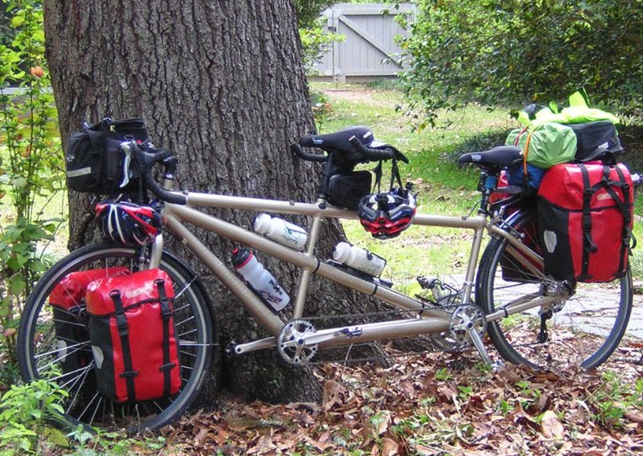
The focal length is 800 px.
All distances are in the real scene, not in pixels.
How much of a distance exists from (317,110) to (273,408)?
3591 mm

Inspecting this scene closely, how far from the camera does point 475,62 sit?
10.1m

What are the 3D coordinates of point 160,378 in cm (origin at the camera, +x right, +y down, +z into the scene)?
(-67, 62, 330)

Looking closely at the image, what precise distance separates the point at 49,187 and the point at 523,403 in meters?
2.60

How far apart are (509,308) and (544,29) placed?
6189 mm

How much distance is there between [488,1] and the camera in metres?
9.60

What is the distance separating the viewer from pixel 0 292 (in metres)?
4.00

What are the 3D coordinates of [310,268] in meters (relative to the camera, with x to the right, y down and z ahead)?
(-0.05, 0.19, 3.71)

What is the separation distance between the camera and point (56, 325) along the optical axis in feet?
11.3

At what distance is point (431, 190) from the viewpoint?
33.3 ft

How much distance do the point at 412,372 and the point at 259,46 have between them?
1866 millimetres

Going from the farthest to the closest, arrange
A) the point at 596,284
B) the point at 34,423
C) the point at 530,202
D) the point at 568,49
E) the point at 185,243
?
the point at 568,49
the point at 596,284
the point at 530,202
the point at 185,243
the point at 34,423

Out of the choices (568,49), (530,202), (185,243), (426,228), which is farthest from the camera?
(568,49)

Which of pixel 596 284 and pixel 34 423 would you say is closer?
pixel 34 423

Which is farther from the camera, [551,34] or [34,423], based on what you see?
[551,34]

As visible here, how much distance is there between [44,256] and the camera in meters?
5.24

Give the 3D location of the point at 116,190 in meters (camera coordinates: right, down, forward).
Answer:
(-0.85, -0.16, 3.30)

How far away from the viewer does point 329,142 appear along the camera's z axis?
3.65m

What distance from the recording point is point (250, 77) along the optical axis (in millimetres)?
3786

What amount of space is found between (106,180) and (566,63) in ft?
25.3

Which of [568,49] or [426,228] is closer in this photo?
[426,228]

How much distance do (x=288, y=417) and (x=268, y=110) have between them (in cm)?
146

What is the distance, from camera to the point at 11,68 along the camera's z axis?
161 inches
